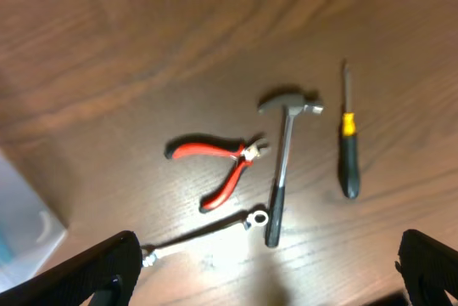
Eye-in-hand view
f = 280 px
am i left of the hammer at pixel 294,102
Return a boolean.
true
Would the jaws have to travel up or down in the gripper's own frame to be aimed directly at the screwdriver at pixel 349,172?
down
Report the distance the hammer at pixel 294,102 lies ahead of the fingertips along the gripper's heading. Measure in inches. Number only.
7.9
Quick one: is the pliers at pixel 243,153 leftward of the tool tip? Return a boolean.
true
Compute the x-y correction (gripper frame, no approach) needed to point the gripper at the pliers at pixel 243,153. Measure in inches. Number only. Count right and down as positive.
[-0.9, 2.0]
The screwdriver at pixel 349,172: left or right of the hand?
right
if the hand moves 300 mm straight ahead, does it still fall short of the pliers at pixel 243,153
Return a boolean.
false
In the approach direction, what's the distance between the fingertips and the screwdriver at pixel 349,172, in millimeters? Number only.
198
